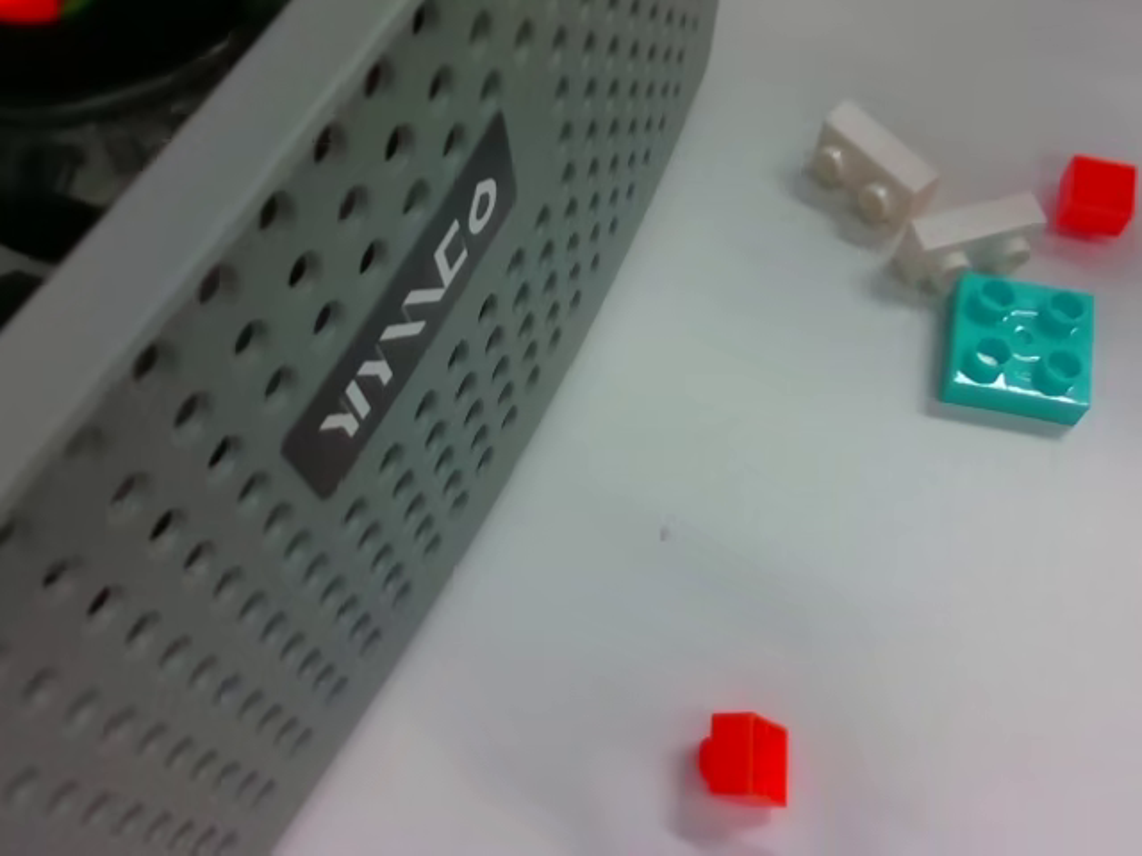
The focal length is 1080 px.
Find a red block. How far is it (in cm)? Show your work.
Location: (1096, 195)
Edges: (1091, 236), (1104, 160)
Size in the image = sqrt((1104 - 1091)^2 + (236 - 160)^2) = 77 px
Physical size: about 1.9 cm
Depth = focal length * physical size / size in the image = 1080 * 1.9 / 77 = 26.6 cm
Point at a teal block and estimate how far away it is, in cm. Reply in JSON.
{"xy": [1021, 337], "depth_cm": 25.6}
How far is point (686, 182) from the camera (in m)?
0.288
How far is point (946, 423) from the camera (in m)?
0.256
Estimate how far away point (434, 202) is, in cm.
14.4
